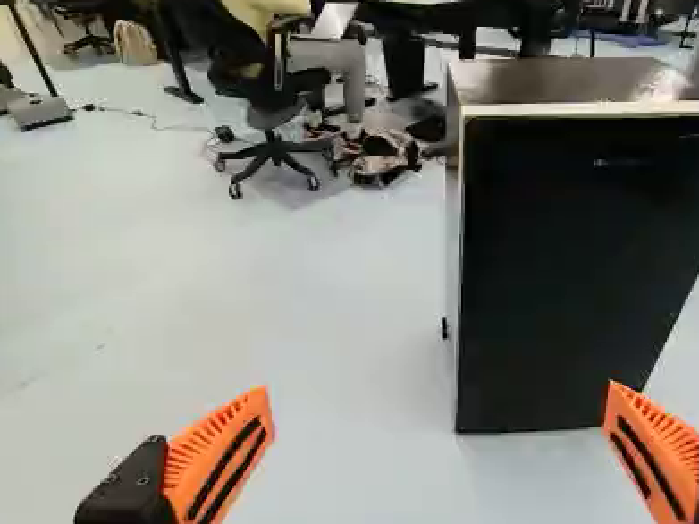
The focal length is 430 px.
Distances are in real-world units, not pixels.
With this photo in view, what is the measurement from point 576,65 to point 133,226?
2.031 metres

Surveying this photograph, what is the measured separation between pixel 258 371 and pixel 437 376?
0.545 meters

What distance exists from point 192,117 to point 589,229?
346.9 cm

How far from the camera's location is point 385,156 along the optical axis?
2340mm

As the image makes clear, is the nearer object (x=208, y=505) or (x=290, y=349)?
(x=208, y=505)

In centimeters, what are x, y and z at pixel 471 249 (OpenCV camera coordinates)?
(21.4, -2.1, 73.1)

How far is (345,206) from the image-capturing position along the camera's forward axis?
218.1 cm

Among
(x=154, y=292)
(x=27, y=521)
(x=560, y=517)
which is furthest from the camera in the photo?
(x=154, y=292)

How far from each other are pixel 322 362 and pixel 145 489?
124.5 cm

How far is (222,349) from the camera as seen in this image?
146.0 cm

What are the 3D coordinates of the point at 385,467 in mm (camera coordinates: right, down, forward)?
(86, 510, 1015)

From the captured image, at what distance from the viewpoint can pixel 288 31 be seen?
6.336 ft

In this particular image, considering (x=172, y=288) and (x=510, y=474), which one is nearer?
(x=510, y=474)

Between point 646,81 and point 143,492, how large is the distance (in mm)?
934

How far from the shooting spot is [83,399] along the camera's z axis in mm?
1375

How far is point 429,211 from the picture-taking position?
6.723ft

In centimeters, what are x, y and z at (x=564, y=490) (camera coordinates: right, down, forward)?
(49.6, 53.9, 87.5)

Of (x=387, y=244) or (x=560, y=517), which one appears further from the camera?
(x=387, y=244)

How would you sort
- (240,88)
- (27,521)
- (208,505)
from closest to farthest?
(208,505), (27,521), (240,88)

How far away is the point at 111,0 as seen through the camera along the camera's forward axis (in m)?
5.880

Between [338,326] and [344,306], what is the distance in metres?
0.102

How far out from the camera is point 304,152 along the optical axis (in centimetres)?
267.4

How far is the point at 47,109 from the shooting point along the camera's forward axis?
3.760m
